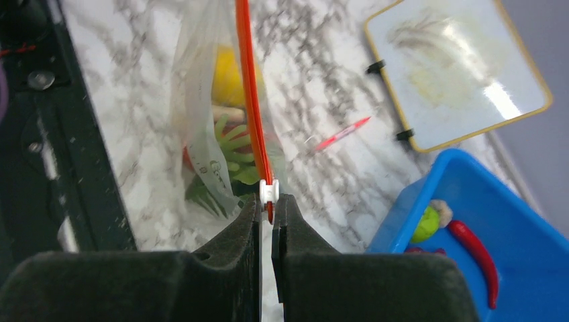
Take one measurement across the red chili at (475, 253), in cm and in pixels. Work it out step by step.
Physical size ≈ 14.6 cm
Edge pixels: (458, 221), (497, 295)
Size in pixels = sqrt((497 - 458)^2 + (295 - 221)^2) = 84 px
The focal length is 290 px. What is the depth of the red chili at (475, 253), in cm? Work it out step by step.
Distance from the camera = focal length * physical size / size in pixels = 290 * 14.6 / 84 = 50.4 cm
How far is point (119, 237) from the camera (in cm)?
38.1
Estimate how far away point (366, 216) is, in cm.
49.1
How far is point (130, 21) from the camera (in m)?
0.476
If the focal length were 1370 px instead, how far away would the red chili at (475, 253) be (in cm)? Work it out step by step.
Distance from the camera = focal length * physical size / size in pixels = 1370 * 14.6 / 84 = 238.1 cm
